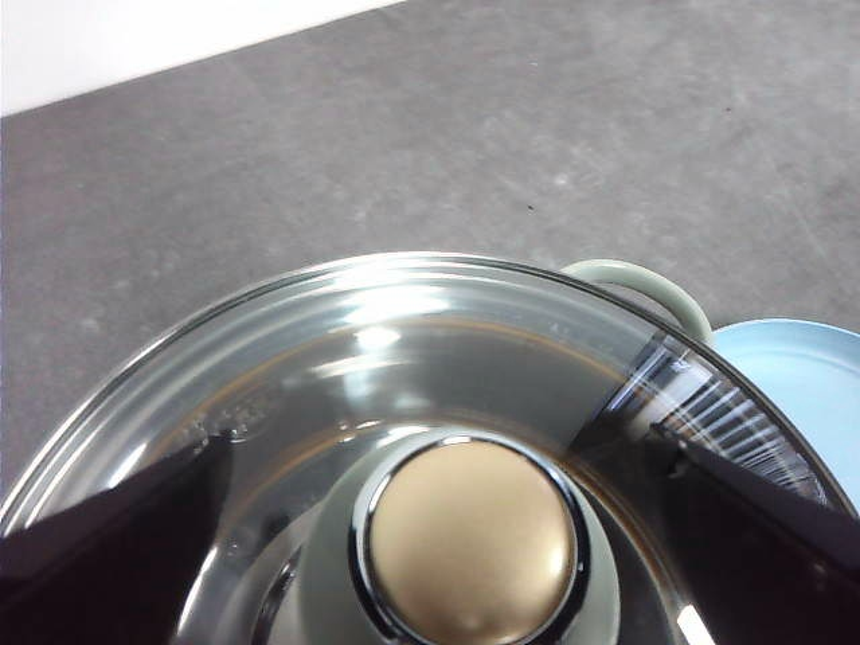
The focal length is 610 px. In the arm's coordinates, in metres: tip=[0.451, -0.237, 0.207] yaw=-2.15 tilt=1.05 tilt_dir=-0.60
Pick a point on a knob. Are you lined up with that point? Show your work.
Knob: pixel (470, 538)
Going straight down, the gripper lands at: (439, 446)
Error right in the image: about 0.006 m
Error up in the image: about -0.020 m
Image right, in the arm's axes = (cos(yaw), sin(yaw)) = (cos(-2.15), sin(-2.15)) = (-0.547, -0.837)
Image up, in the arm's axes = (-sin(yaw), cos(yaw)) = (0.837, -0.547)
Move = error right * image right + error up * image up = 0.006 * (-0.547, -0.837) + (-0.020) * (0.837, -0.547) = (-0.020, 0.006) m
New position = tip + move = (0.451, -0.237) + (-0.020, 0.006) = (0.431, -0.231) m
Length of the move = sqrt((-0.020)^2 + 0.006^2) = 0.021 m
Lined up (within 0.02 m)? 0.021 >= 0.02, so no
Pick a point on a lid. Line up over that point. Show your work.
Lid: pixel (405, 336)
Going straight down, the gripper lands at: (439, 446)
Error right in the image: about -0.010 m
Error up in the image: about 0.071 m
Image right, in the arm's axes = (cos(yaw), sin(yaw)) = (cos(-2.15), sin(-2.15)) = (-0.547, -0.837)
Image up, in the arm's axes = (-sin(yaw), cos(yaw)) = (0.837, -0.547)
Move = error right * image right + error up * image up = -0.010 * (-0.547, -0.837) + 0.071 * (0.837, -0.547) = (0.065, -0.030) m
New position = tip + move = (0.451, -0.237) + (0.065, -0.030) = (0.516, -0.267) m
Length of the move = sqrt(0.065^2 + (-0.030)^2) = 0.072 m
Lined up before the move (within 0.02 m)? 0.072 >= 0.02, so no
